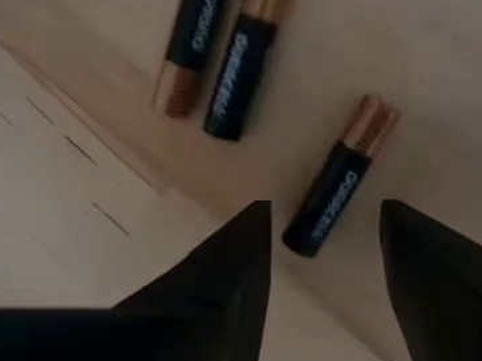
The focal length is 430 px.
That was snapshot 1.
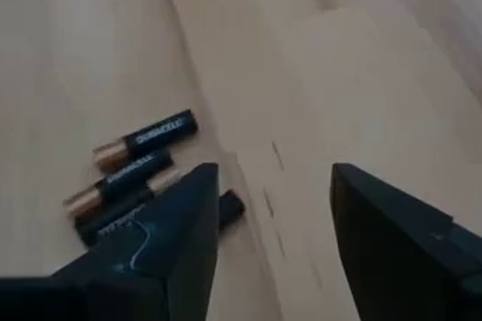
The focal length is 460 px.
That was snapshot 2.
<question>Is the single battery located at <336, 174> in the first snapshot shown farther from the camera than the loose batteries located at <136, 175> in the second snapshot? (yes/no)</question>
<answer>no</answer>
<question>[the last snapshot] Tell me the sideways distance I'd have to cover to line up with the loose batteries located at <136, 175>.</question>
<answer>1.8 inches to the left</answer>
